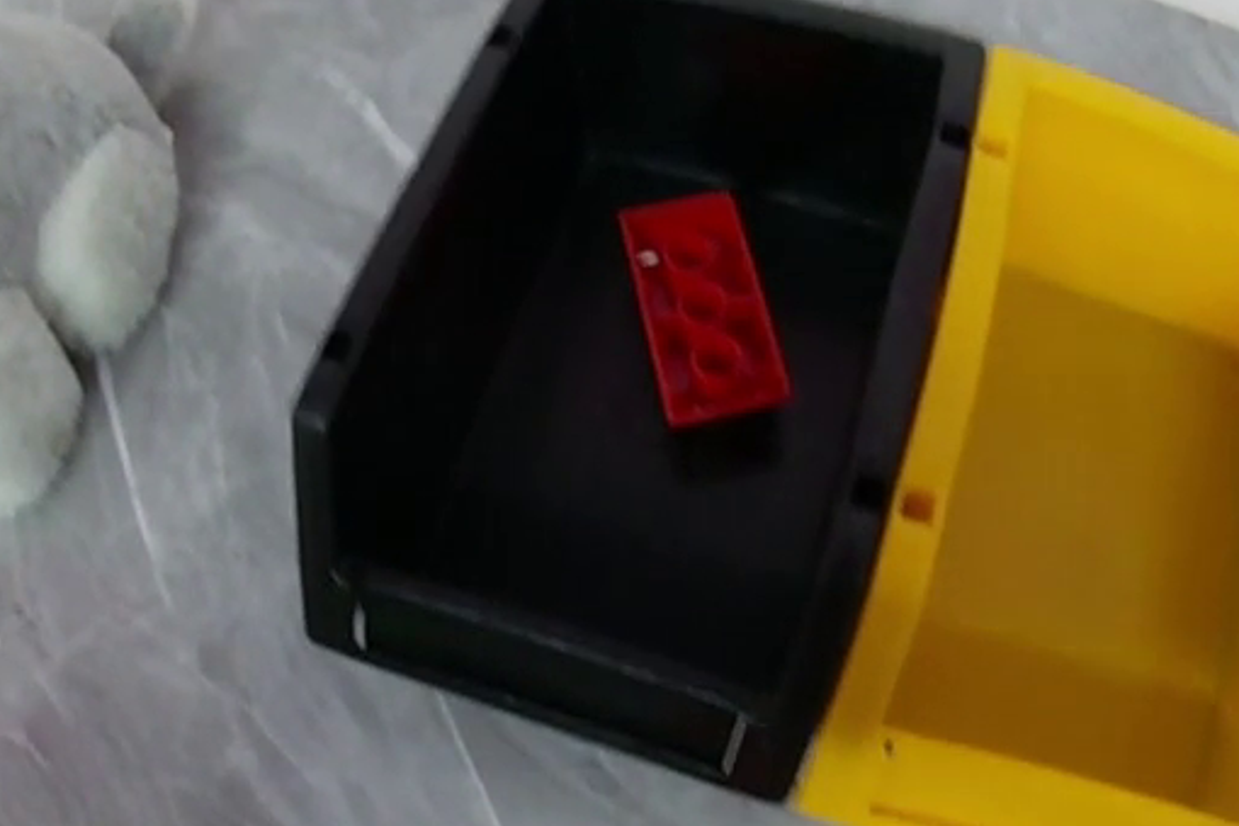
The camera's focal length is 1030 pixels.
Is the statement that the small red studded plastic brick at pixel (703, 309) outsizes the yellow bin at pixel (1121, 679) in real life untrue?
yes
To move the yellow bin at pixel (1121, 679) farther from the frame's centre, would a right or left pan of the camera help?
left
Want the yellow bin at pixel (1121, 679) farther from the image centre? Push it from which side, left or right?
left
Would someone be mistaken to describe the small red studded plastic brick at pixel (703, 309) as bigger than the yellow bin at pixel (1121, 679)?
yes
